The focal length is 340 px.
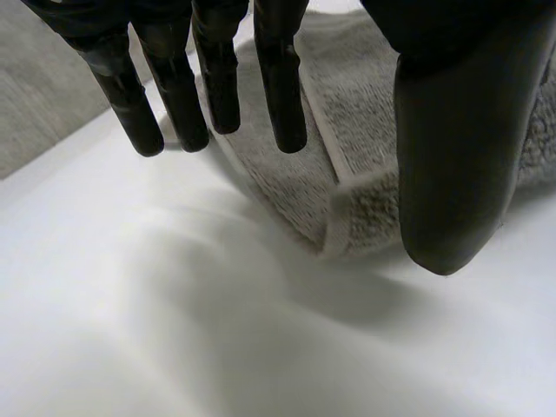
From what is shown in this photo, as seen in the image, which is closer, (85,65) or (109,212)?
(109,212)

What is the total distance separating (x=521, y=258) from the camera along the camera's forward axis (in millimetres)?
177

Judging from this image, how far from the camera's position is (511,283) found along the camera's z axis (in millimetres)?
168

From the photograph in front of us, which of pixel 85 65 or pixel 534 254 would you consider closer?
pixel 534 254

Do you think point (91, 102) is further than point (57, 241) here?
Yes

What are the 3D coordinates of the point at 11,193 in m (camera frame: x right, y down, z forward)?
(-0.344, -0.023, 0.435)

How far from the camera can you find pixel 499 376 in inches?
5.43

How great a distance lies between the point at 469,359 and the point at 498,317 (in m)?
0.03

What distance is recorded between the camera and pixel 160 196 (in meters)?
0.27

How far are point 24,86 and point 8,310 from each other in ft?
1.44

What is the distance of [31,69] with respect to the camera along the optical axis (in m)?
0.52

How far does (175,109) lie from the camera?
0.13m

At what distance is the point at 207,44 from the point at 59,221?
259 millimetres

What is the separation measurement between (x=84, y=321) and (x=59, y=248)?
10.2 centimetres

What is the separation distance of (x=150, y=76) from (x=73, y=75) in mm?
134

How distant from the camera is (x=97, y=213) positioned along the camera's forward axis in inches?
11.46

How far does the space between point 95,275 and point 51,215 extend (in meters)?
0.14

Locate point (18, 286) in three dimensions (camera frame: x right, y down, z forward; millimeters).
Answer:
(-191, 55, 249)

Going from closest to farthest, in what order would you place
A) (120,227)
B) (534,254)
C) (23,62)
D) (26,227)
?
1. (534,254)
2. (120,227)
3. (26,227)
4. (23,62)

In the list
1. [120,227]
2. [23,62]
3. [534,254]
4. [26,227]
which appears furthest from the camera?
[23,62]

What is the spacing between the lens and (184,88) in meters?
0.13

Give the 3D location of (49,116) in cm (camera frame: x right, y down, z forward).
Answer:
(-37.1, -15.3, 54.8)

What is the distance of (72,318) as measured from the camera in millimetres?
202
